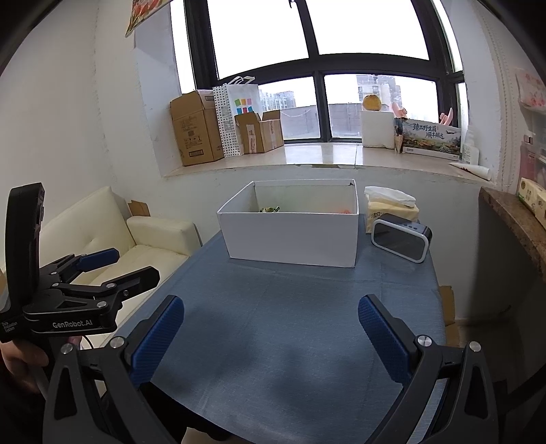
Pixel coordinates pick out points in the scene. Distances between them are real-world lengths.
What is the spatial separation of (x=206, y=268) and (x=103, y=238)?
1.032 m

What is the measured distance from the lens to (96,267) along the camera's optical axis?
18.4 centimetres

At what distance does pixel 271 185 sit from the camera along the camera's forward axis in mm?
575

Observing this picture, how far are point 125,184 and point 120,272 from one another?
592 millimetres

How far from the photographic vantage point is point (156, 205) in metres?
1.095

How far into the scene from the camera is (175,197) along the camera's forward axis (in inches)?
38.83

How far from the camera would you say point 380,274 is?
362 mm

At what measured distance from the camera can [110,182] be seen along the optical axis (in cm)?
111.2

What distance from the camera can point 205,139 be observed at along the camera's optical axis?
3.043ft

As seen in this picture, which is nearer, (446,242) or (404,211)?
(404,211)

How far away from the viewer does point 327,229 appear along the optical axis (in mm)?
368

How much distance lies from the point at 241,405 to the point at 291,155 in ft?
2.717

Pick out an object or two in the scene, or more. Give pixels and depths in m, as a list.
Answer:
- tissue pack [391,206]: 0.429 m
- black speaker [401,237]: 0.373 m

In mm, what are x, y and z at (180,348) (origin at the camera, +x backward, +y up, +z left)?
(-289, -185, 147)

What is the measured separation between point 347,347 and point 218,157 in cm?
100.5

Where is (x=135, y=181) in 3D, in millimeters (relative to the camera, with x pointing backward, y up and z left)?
(-1069, 334, 816)

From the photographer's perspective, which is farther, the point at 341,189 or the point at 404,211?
the point at 341,189

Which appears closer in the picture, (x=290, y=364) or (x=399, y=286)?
(x=290, y=364)
